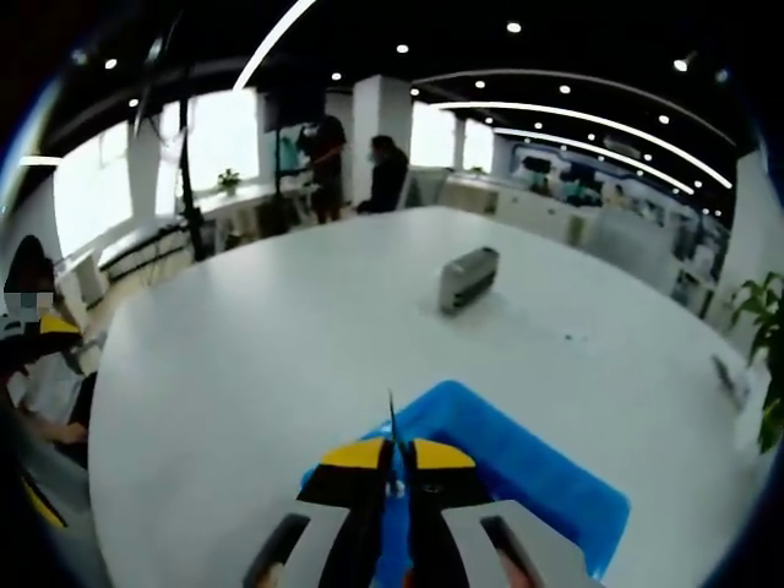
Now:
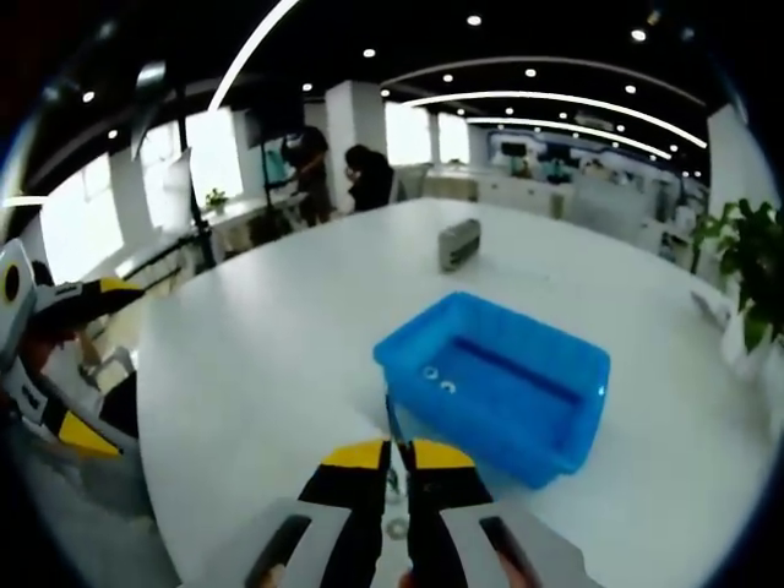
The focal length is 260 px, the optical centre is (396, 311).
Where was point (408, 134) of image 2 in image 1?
[433, 136]
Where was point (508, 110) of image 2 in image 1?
[537, 125]
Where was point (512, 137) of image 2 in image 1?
[537, 152]
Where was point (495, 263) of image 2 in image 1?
[506, 306]
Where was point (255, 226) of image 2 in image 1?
[262, 212]
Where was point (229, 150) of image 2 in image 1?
[249, 131]
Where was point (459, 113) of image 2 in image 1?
[488, 121]
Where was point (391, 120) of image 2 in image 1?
[417, 120]
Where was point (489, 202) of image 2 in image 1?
[507, 221]
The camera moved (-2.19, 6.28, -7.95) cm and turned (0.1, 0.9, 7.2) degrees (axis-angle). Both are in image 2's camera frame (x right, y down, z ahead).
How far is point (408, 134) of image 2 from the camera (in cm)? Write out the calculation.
Match in image 1: (433, 136)
Lens distortion: too large to triangulate
Estimated depth ≈ 462.9 cm
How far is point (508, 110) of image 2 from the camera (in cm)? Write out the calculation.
Match in image 1: (537, 125)
Lens distortion: too large to triangulate
Estimated depth ≈ 415.5 cm
